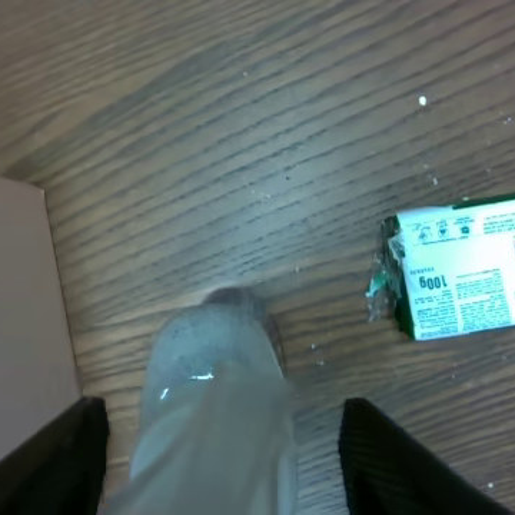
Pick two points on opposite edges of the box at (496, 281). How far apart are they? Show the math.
True span ≈ 5.4 cm
Edges: (484, 199), (503, 327)
Span in the image = √((503 − 484)² + (327 − 199)²) = 129 px
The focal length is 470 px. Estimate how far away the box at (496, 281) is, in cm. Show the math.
Depth = focal length × true span / span in the image = 470 × 5.4 / 129 = 19.7 cm
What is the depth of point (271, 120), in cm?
23.8
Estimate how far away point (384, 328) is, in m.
0.23
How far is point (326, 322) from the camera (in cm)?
23.0
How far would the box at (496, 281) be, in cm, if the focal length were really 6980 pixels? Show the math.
Depth = focal length × true span / span in the image = 6980 × 5.4 / 129 = 292.2 cm
